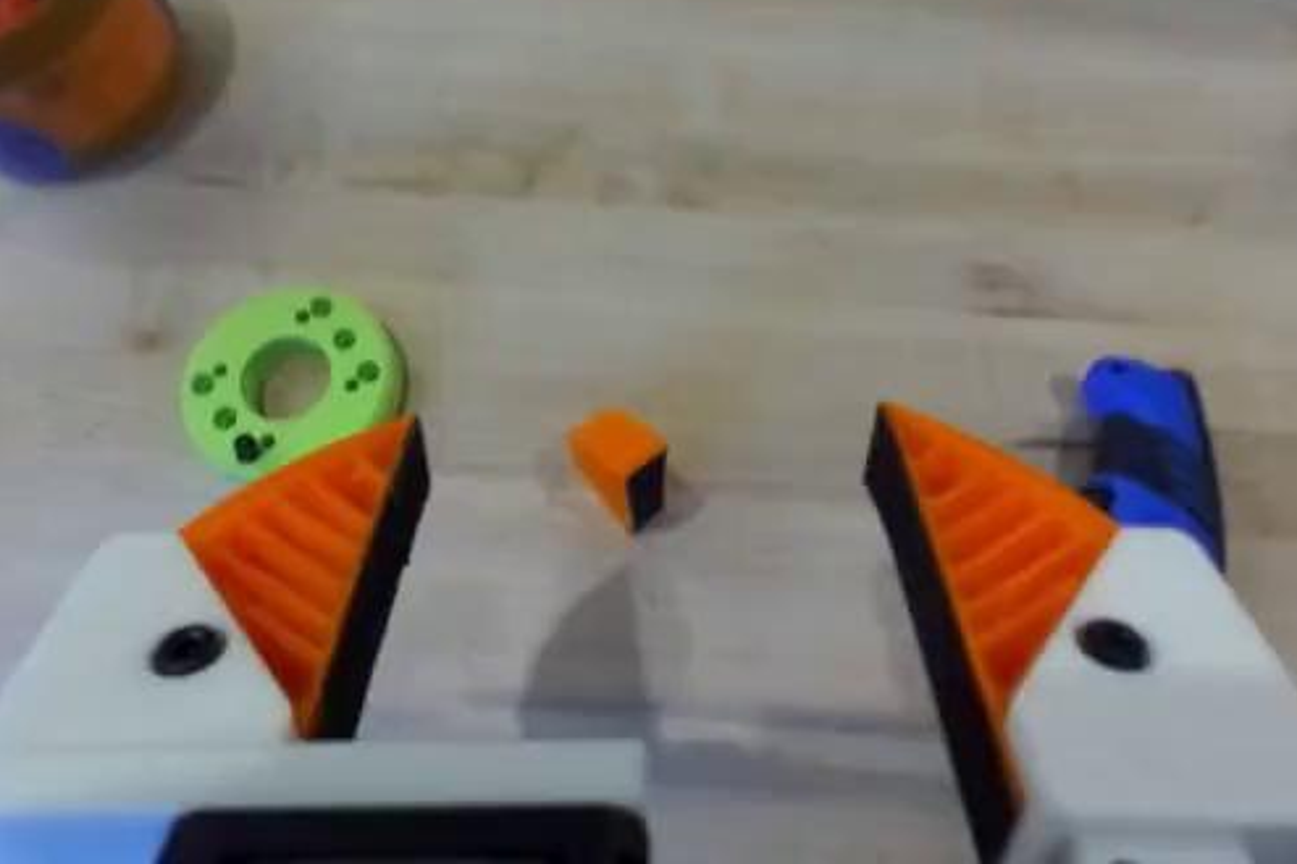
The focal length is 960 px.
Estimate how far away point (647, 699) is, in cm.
36.8
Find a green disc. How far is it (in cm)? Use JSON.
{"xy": [290, 324], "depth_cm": 40.8}
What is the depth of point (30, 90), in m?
0.397
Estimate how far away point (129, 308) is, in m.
0.434
